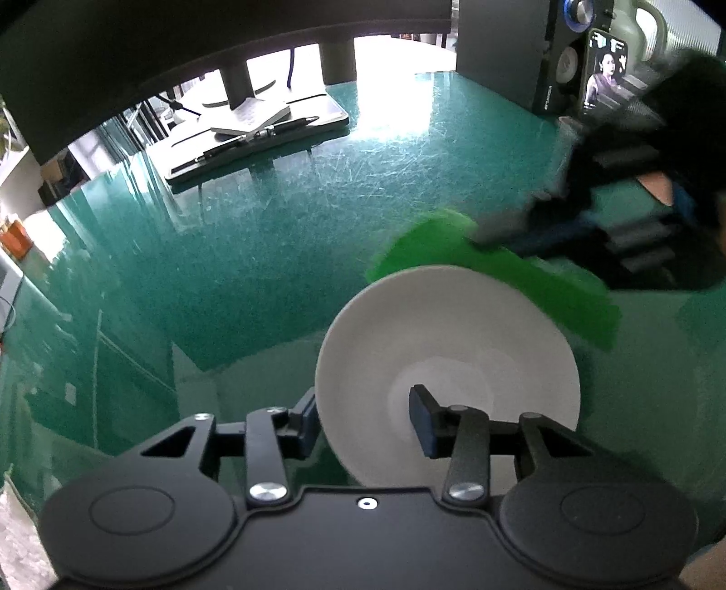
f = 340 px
- At which pixel can you see the notebook, and how far away, in cm? Don't guess: give "missing" if it isn't shown.
= column 253, row 116, 34.4 centimeters
- Can you see the green table?
= Yes.
- Locate the black speaker and estimate the distance from the camera (cm). Don't guess: give "missing" if it isn't shown.
= column 558, row 59, 30.1 centimeters
- Check whether the camera can see a phone.
= Yes.
- How far back from the lens is pixel column 277, row 129 in cm? Just the number.
= 32.6
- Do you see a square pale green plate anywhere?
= No.
